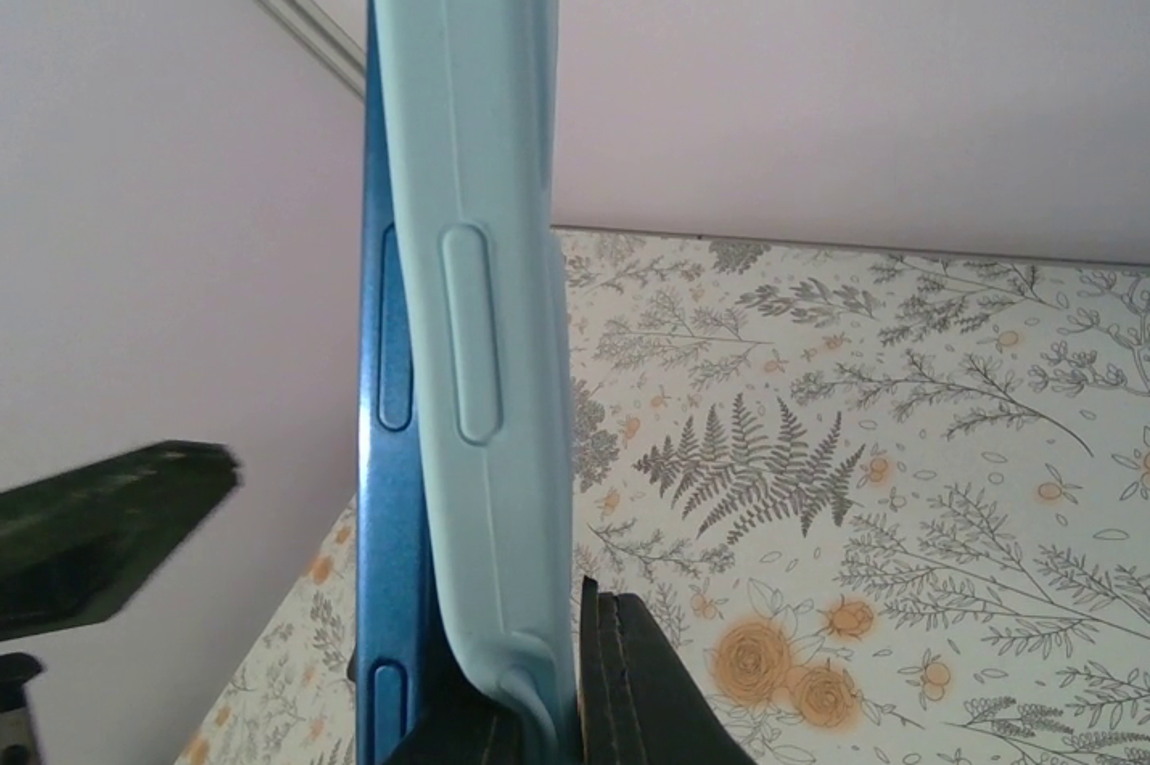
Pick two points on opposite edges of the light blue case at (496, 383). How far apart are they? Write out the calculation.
Physical span: about 1.3 cm
Endpoints: (415, 386), (568, 381)
Span in pixels = sqrt((568 - 415)^2 + (386 - 381)^2) = 153 px
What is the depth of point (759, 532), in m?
0.40
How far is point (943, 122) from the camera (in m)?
0.34
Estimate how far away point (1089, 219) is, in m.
0.34
